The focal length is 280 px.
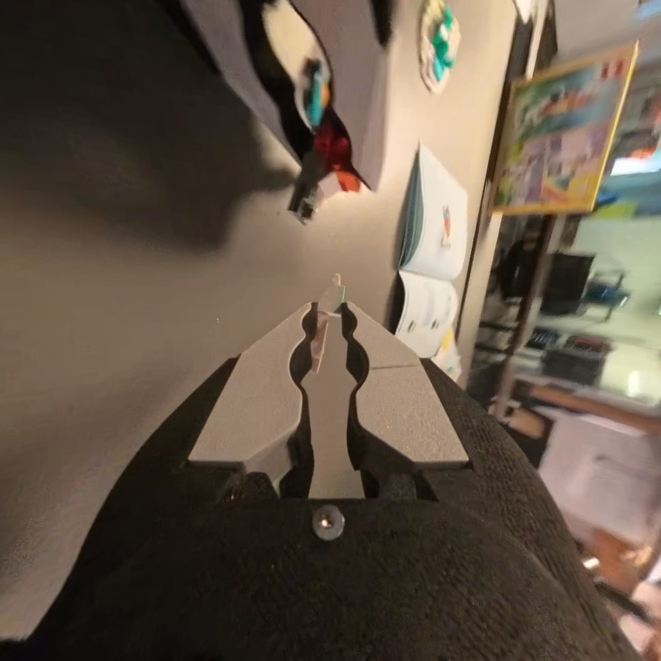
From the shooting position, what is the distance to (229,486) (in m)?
0.060

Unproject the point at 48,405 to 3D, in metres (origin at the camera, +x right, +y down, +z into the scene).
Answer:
(-0.113, 0.030, 0.111)

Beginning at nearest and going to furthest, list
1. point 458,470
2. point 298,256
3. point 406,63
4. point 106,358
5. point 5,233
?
point 458,470, point 5,233, point 106,358, point 298,256, point 406,63

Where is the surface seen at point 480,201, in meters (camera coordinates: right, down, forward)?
(0.252, -0.216, 0.465)

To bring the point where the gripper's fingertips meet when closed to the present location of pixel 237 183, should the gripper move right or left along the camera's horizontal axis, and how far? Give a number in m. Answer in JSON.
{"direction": "left", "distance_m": 0.050}

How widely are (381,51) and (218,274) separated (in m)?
0.116

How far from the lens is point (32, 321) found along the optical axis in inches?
4.04

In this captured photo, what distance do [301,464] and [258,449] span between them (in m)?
0.203

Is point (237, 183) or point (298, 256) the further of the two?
point (298, 256)

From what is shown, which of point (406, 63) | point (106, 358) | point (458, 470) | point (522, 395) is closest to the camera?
point (458, 470)

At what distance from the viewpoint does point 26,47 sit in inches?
3.48

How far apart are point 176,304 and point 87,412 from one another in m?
0.059

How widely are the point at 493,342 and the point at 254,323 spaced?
5085 millimetres

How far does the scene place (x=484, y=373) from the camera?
4.179 m

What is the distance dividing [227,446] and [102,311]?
0.094 m

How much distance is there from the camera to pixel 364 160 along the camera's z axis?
125 mm

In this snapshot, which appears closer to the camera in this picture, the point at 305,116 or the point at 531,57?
the point at 305,116

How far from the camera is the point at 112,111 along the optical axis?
0.106 m

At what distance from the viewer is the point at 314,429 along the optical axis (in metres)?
0.252

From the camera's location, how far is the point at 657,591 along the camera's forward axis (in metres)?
3.969

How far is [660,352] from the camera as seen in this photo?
4.499m

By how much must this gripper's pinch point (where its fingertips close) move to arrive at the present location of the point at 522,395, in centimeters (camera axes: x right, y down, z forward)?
(302.7, 103.9, 422.8)

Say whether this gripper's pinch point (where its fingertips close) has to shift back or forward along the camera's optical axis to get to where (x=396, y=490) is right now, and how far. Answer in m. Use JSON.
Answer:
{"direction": "back", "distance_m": 0.095}

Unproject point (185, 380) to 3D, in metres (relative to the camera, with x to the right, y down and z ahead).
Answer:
(-0.079, 0.028, 0.151)

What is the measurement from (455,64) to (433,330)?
302 millimetres

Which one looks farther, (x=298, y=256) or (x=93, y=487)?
(x=298, y=256)

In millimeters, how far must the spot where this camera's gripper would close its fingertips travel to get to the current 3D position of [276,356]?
63
